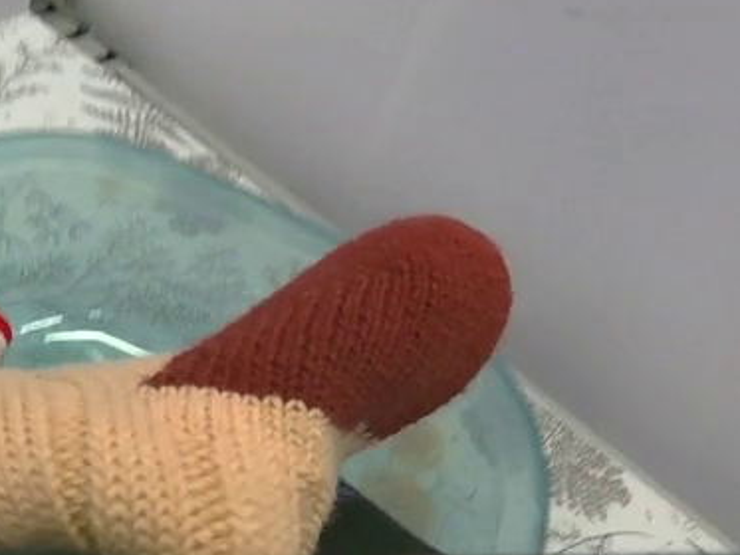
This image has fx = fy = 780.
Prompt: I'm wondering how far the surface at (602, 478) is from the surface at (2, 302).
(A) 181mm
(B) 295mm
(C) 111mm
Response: (B) 295mm

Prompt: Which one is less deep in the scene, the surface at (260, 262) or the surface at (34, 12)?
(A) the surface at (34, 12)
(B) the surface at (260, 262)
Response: (B) the surface at (260, 262)

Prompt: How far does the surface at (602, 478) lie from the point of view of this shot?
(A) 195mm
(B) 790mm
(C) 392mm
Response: (C) 392mm

